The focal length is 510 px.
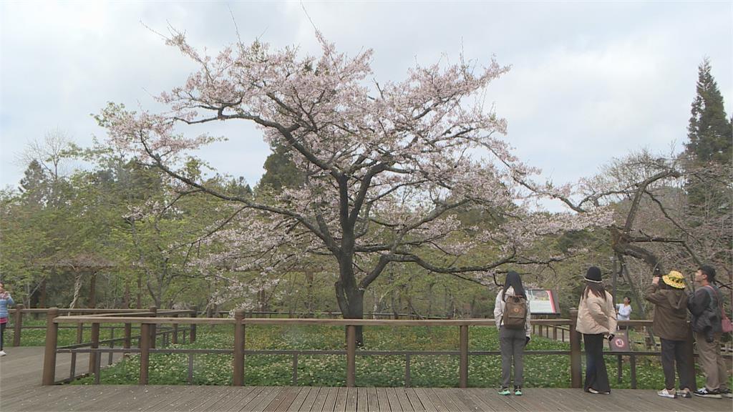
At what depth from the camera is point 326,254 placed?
11.7 m

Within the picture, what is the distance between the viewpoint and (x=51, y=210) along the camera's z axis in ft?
69.0

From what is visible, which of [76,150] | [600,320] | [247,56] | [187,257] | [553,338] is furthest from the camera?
[76,150]

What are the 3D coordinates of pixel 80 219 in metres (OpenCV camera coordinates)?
(-10.50, 0.49, 18.61)

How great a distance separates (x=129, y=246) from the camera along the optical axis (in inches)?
596

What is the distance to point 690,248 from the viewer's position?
8953mm

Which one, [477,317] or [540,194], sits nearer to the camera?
[540,194]

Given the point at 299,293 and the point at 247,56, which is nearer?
the point at 247,56

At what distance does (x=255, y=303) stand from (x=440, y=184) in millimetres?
7728

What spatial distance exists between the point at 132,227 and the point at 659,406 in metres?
14.4

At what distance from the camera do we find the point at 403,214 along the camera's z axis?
1240 centimetres

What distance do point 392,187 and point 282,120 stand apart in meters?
2.91

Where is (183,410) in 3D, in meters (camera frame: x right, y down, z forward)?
(-1.77, 1.99, 4.91)

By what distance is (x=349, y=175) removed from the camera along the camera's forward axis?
9.92 m

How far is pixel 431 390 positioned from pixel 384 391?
1.85 feet

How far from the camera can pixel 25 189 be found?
33688mm

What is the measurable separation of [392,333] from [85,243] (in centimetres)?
1202

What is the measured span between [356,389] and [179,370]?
271 cm

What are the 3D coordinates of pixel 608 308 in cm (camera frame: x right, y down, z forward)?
(269, 114, 564)

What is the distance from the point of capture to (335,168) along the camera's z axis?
9.80 m

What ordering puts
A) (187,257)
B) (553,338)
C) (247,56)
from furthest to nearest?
(553,338) > (187,257) > (247,56)

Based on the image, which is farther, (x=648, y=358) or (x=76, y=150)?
(x=76, y=150)

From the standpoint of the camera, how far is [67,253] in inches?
754
